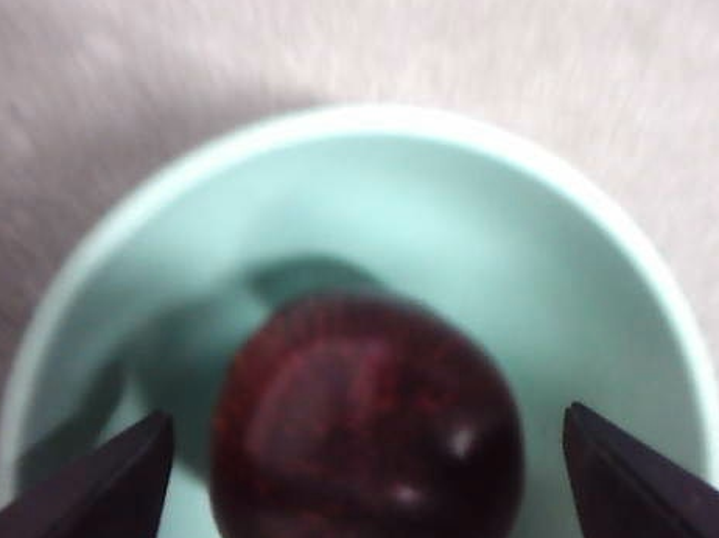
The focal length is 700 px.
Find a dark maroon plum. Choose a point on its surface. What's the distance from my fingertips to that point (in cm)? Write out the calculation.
Where the fingertips would meet: pixel (376, 427), depth ≈ 12.3 cm
Dark maroon plum: pixel (366, 450), depth ≈ 11.3 cm
Forward = object depth - fingertip depth = 11.3 - 12.3 = -1.0 cm
Right of the fingertips ≈ -0.2 cm
Down from the fingertips ≈ 0.1 cm
Total distance = sqrt(forward^2 + right^2 + down^2) = sqrt((-1.0)^2 + (-0.2)^2 + 0.1^2) = 1.0 cm
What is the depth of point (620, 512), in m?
0.099
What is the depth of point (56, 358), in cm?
12.1
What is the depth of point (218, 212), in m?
0.143
